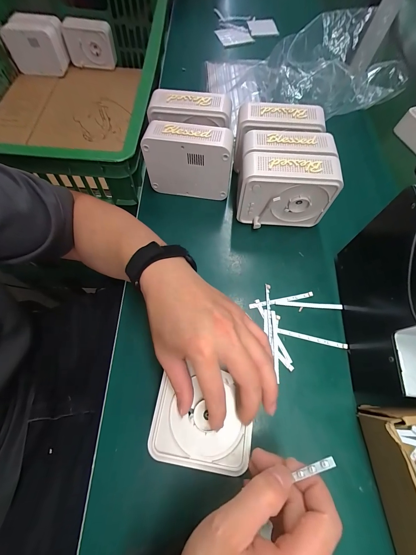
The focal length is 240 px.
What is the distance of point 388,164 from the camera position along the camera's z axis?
517 millimetres

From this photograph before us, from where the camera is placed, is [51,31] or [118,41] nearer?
[51,31]

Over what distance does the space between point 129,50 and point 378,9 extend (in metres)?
0.660

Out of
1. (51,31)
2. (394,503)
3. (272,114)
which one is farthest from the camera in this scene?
(51,31)

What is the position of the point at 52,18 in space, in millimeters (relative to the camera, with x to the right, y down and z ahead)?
(-412, -687, 634)

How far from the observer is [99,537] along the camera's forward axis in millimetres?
243

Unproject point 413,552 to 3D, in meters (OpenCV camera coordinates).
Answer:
(0.186, 0.248, 0.216)

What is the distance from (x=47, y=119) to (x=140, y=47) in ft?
1.262

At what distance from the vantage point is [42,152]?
31.7 cm

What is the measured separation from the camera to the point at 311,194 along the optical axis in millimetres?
314

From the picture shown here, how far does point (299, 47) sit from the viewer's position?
43.6 centimetres

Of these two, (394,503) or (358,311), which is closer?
(394,503)

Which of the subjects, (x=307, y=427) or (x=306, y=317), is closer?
(x=307, y=427)

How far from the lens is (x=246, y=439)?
22.8cm

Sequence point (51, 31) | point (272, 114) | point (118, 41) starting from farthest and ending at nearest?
1. point (118, 41)
2. point (51, 31)
3. point (272, 114)

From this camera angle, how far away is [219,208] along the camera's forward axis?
41.1 cm

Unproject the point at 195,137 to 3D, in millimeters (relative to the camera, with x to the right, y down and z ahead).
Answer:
(-17, -187, 319)

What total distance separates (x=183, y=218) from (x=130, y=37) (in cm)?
74.9

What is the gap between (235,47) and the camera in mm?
596

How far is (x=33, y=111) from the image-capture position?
632 millimetres

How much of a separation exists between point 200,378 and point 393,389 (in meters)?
0.230

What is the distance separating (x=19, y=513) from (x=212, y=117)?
639mm

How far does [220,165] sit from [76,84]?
2.183 ft
